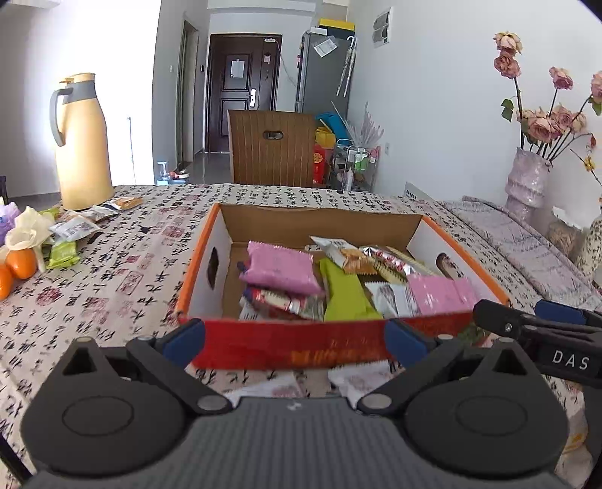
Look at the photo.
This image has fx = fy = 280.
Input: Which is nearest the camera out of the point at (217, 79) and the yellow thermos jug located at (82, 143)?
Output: yellow thermos jug located at (82, 143)
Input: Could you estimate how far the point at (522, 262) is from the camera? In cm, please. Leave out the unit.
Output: 44.5
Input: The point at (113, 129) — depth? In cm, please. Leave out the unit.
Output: 216.0
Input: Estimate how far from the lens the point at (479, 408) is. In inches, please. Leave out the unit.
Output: 1.9
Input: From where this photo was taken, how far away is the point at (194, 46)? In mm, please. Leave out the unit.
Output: 3001
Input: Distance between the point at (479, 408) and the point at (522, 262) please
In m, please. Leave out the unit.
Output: 0.586
